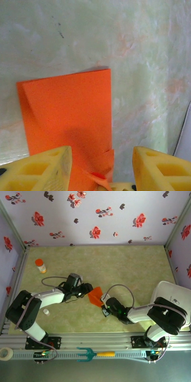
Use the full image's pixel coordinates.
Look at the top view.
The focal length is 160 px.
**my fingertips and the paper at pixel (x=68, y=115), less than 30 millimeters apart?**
no

